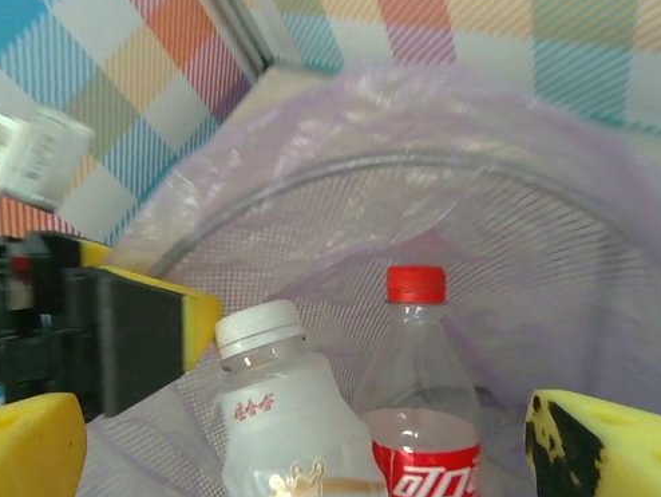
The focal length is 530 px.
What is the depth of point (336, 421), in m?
0.22
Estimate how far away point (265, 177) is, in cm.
23.5
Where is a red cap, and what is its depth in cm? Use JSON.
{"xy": [412, 283], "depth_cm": 25.7}
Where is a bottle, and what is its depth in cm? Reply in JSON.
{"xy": [303, 477], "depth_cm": 20.7}
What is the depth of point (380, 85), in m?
0.20
